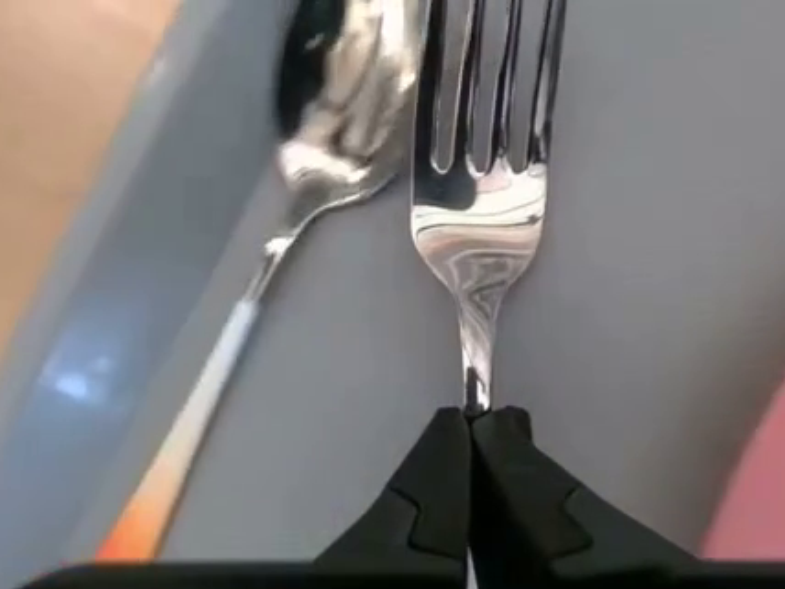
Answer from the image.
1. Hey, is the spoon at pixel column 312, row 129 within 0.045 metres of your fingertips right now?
Nope.
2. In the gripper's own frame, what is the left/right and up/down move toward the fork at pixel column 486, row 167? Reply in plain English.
The in-plane displacement from the gripper axis to the fork at pixel column 486, row 167 amounts to 3 millimetres right and 45 millimetres up.
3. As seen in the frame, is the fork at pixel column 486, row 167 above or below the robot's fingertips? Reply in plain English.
The fork at pixel column 486, row 167 appears above the robot's fingertips in the frame.
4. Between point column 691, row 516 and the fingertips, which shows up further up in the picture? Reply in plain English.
The fingertips are further up in the picture.
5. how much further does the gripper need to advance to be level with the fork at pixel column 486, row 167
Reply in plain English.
The approach depth from the fingertips to the fork at pixel column 486, row 167 is about 23 millimetres.
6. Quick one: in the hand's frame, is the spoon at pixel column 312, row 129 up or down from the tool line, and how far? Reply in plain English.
The up/down move of the end effector in its own frame that lines it up with the spoon at pixel column 312, row 129 is 52 millimetres up.
